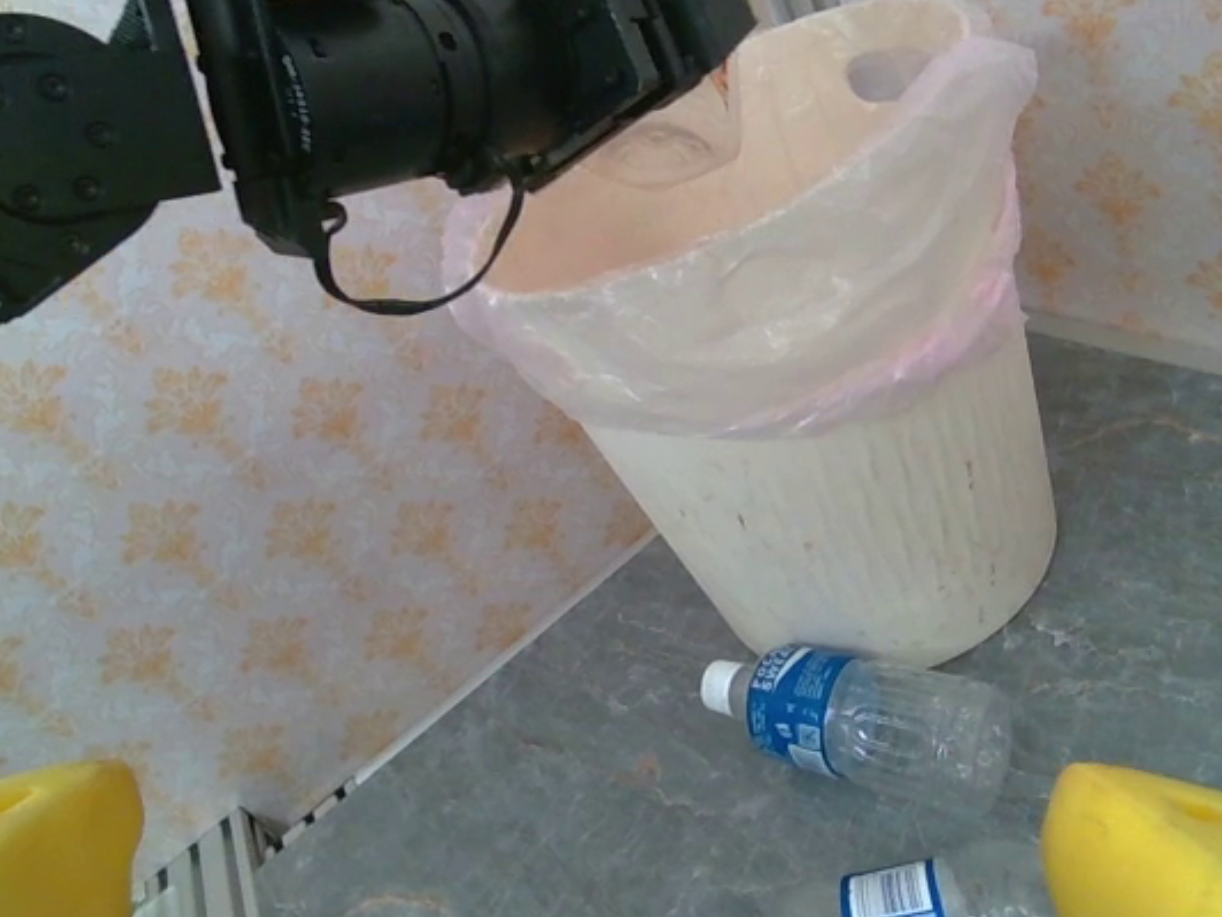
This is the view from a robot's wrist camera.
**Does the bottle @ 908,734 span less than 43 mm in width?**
no

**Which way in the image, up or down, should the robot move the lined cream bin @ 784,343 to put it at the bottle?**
down

